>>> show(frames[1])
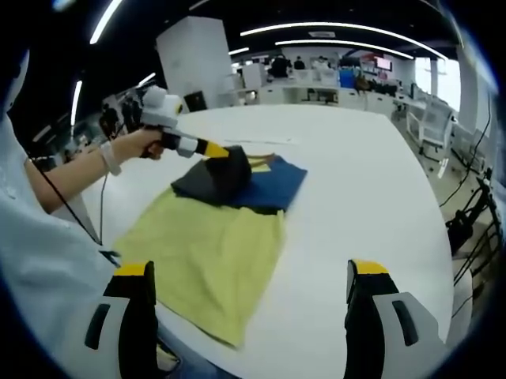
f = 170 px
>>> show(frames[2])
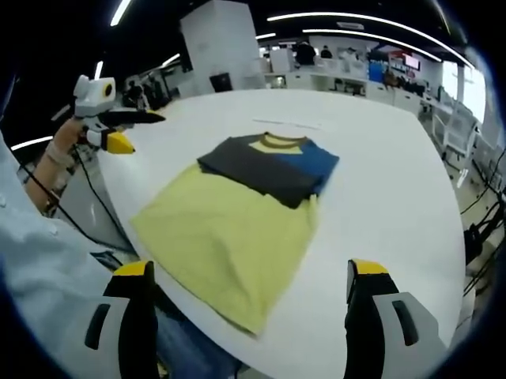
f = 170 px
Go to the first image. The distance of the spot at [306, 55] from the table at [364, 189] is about 6675 millimetres.
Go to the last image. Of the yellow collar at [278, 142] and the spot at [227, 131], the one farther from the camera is the spot at [227, 131].
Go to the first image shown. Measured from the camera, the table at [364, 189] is 309 millimetres away.
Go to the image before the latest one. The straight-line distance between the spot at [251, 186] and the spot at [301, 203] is 119 millimetres.
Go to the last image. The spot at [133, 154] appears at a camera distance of 677 millimetres.
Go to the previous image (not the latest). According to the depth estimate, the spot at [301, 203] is 320 millimetres from the camera.
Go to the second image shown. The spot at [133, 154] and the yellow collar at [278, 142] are 702 millimetres apart.
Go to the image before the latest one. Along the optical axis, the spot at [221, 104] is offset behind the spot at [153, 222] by 2541 millimetres.
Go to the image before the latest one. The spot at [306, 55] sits 4415 millimetres from the camera.
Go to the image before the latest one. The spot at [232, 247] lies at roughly 267 millimetres from the camera.
